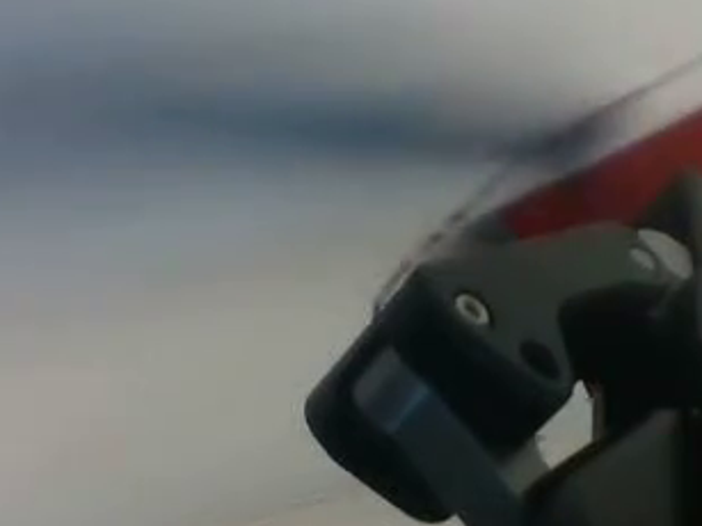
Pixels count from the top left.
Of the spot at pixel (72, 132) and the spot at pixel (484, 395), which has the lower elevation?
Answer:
It's the spot at pixel (72, 132).
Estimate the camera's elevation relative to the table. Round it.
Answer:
The camera is at 0.09 m.
